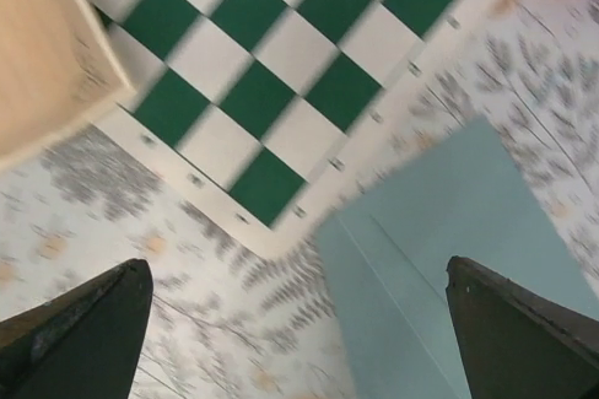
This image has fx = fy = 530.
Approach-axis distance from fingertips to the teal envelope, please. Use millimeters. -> approximately 130 millimetres
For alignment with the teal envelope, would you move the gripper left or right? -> right
